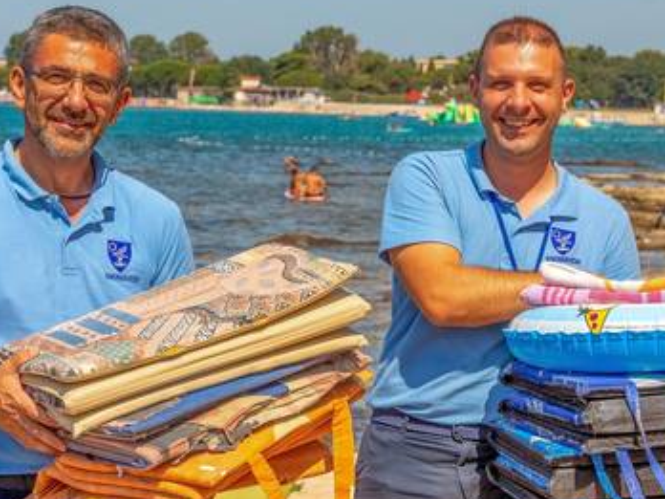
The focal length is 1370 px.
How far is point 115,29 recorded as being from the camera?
3399 mm

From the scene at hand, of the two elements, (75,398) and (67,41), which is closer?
(75,398)

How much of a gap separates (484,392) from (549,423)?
16.0 inches

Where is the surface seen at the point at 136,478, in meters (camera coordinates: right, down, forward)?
(-0.41, 0.48, 2.92)

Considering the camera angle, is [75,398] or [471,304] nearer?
[75,398]

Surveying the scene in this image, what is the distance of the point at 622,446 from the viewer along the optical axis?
3.13 m

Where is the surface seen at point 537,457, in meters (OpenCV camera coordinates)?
(0.49, 0.50, 3.26)

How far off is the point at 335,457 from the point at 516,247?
836mm

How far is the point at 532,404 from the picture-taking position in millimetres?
3343

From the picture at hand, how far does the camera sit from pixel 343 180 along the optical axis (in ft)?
177

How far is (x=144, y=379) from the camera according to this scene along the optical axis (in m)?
2.86

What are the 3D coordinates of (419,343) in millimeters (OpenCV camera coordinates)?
(237, 255, 3720)

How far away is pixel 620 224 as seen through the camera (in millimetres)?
3816

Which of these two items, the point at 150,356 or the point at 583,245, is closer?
the point at 150,356

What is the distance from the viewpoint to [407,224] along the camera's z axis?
3680 mm

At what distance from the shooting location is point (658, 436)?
3.15 metres

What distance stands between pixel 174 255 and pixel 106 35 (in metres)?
0.59

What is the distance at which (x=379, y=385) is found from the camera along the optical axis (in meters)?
3.82

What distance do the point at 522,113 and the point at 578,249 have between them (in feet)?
1.33

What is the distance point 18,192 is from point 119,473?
0.79m

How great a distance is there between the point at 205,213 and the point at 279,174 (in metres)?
20.5
